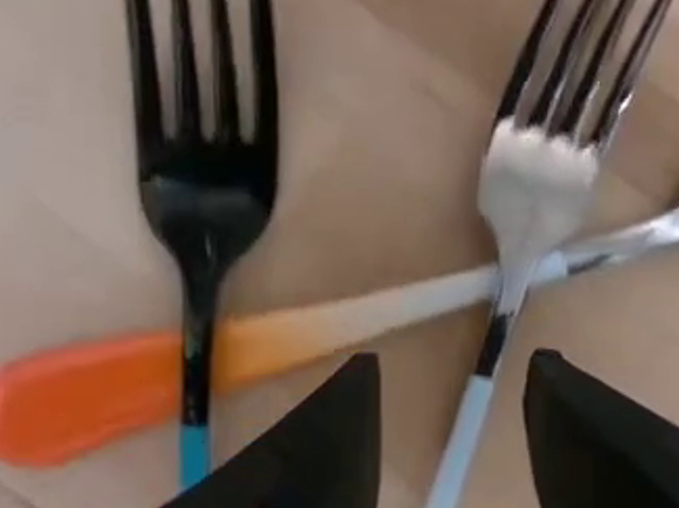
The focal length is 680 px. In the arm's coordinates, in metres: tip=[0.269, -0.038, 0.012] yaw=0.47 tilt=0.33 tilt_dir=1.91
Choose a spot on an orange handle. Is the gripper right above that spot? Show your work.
Orange handle: pixel (362, 325)
Where the gripper would land: (445, 351)
Error right in the picture ~ -0.016 m
Error up in the picture ~ 0.006 m
Picture right, in the arm's axes = (cos(yaw), sin(yaw)) = (cos(0.47), sin(0.47)) = (0.892, 0.453)
Picture up, in the arm's axes = (-sin(yaw), cos(yaw)) = (-0.453, 0.892)
Move = error right * picture right + error up * picture up = -0.016 * (0.892, 0.453) + 0.006 * (-0.453, 0.892) = (-0.017, -0.002) m
Target = tip + move = (0.269, -0.038) + (-0.017, -0.002) = (0.252, -0.040) m
Length of the move = sqrt((-0.017)**2 + (-0.002)**2) = 0.017 m
Lined up (within 0.02 m)? 0.017 < 0.02, so yes
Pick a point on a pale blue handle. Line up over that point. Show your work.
Pale blue handle: pixel (460, 440)
Where the gripper would land: (445, 351)
Error right in the picture ~ 0.003 m
Error up in the picture ~ -0.017 m
Picture right, in the arm's axes = (cos(yaw), sin(yaw)) = (cos(0.47), sin(0.47)) = (0.892, 0.453)
Picture up, in the arm's axes = (-sin(yaw), cos(yaw)) = (-0.453, 0.892)
Move = error right * picture right + error up * picture up = 0.003 * (0.892, 0.453) + (-0.017) * (-0.453, 0.892) = (0.010, -0.014) m
Target = tip + move = (0.269, -0.038) + (0.010, -0.014) = (0.279, -0.052) m
Length of the move = sqrt(0.010**2 + (-0.014)**2) = 0.017 m
Lined up to begin with (within 0.02 m)? 0.017 < 0.02, so yes
